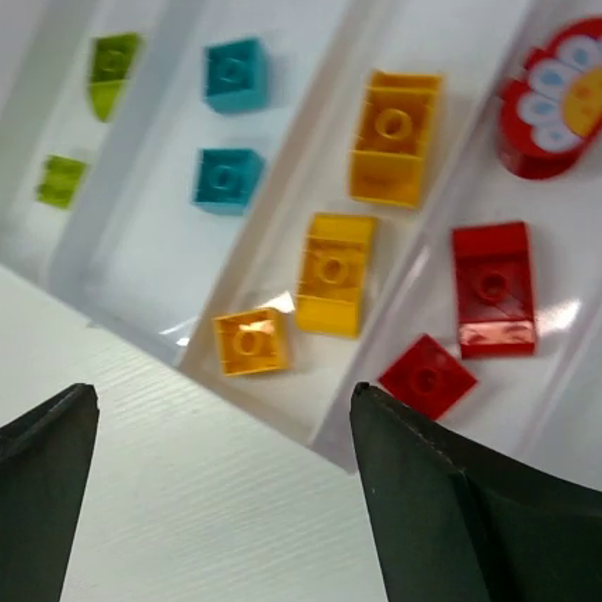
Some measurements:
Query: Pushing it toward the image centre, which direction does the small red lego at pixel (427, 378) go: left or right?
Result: Left
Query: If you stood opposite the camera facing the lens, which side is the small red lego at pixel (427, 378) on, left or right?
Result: Left
